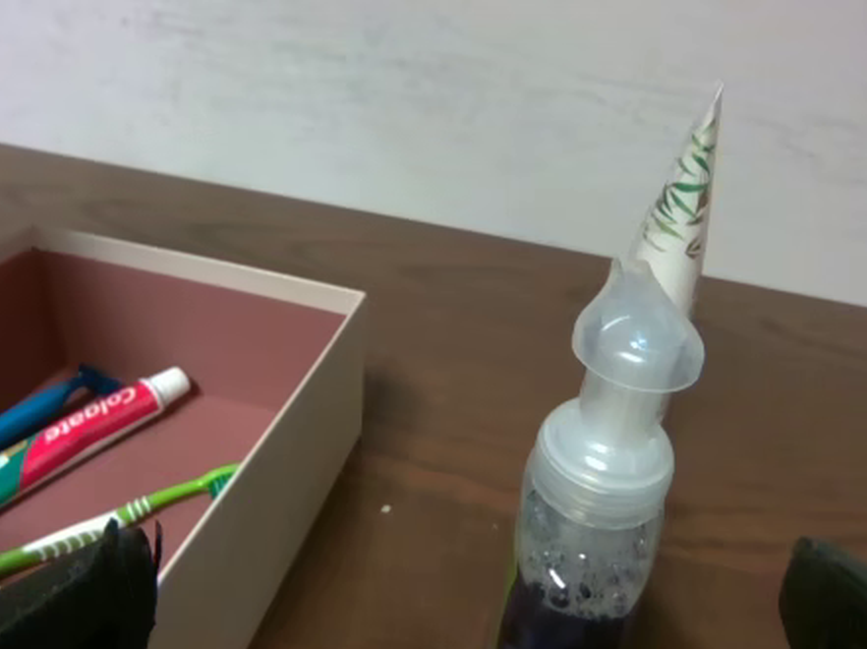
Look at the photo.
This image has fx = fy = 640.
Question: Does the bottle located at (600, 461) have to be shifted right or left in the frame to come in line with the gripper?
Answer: left

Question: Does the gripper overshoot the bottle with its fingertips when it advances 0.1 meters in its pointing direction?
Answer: yep

